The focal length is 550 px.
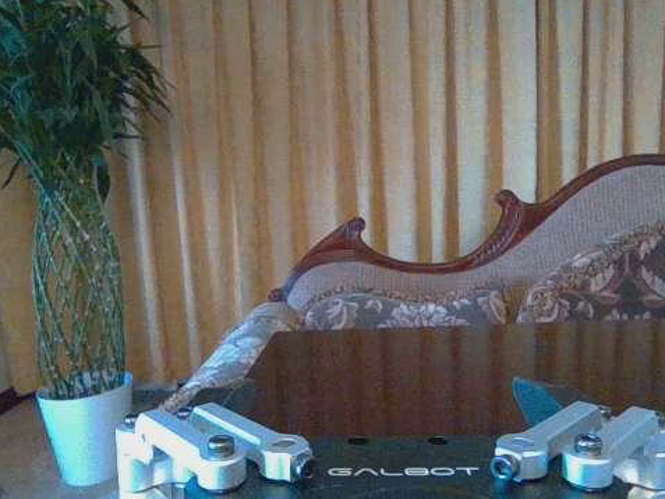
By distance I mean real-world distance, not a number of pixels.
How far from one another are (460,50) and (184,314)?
179.5cm

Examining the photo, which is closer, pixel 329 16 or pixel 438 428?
pixel 438 428

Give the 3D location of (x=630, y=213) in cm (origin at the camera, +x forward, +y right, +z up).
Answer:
(190.6, 106.3, 12.7)

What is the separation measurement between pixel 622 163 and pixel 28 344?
2788mm

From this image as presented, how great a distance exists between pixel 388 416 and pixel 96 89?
66.65 inches

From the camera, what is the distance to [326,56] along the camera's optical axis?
8.223 ft

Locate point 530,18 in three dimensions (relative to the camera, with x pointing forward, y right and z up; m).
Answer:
(2.396, 0.873, 1.017)

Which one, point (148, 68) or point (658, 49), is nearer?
point (148, 68)

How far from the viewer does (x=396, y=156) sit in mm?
2545

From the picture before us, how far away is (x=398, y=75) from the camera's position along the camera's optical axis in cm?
249.3

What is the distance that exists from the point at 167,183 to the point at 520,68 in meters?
1.702

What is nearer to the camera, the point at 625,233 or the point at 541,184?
the point at 625,233

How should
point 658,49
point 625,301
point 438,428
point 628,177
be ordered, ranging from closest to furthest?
point 438,428 → point 625,301 → point 628,177 → point 658,49

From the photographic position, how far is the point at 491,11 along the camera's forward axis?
242.9 cm

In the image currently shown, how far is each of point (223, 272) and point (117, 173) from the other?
2.220ft

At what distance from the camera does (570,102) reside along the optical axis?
8.123 ft

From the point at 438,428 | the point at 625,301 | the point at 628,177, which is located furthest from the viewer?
the point at 628,177

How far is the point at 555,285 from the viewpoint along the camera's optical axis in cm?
177.2

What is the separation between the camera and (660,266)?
1.714 m

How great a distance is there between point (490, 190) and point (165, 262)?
1582 mm

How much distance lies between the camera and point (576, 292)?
174.8cm

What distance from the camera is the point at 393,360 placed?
0.765 meters

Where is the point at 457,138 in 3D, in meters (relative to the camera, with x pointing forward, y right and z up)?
(2.517, 0.579, 0.509)
